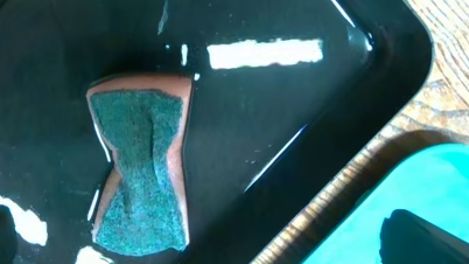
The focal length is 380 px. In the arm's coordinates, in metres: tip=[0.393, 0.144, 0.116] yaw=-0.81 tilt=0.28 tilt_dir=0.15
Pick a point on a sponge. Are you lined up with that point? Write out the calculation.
Sponge: pixel (137, 102)
Going straight down, the gripper lands at: (168, 125)
Error right in the picture ~ -0.014 m
Error up in the picture ~ 0.012 m
Picture right, in the arm's axes = (cos(yaw), sin(yaw)) = (cos(-0.81), sin(-0.81)) = (0.689, -0.724)
Picture up, in the arm's axes = (-sin(yaw), cos(yaw)) = (0.724, 0.689)
Move = error right * picture right + error up * picture up = -0.014 * (0.689, -0.724) + 0.012 * (0.724, 0.689) = (-0.001, 0.018) m
New position = tip + move = (0.393, 0.144) + (-0.001, 0.018) = (0.392, 0.162) m
Length of the move = sqrt((-0.001)**2 + 0.018**2) = 0.018 m
Lined up (within 0.02 m)? 0.018 < 0.02, so yes
